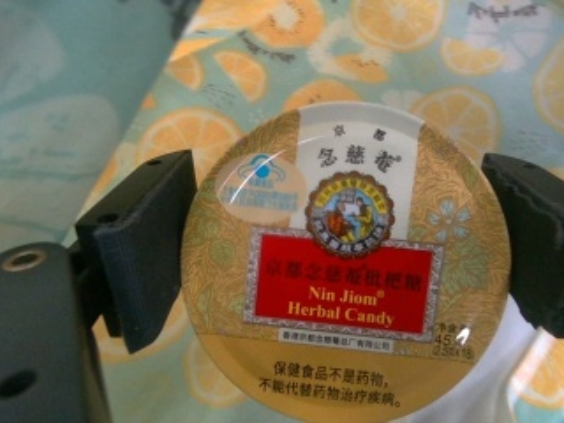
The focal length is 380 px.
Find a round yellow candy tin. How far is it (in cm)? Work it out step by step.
Position in the image: (348, 249)
Opposite edges: (182, 261), (510, 261)
Apparent size = 510 - 182 = 328 px
Real size ~ 6.4 cm
Depth = focal length * real size / apparent size = 380 * 6.4 / 328 = 7.4 cm
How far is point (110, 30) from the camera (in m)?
0.182
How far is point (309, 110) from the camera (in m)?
0.073
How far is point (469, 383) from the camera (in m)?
0.158
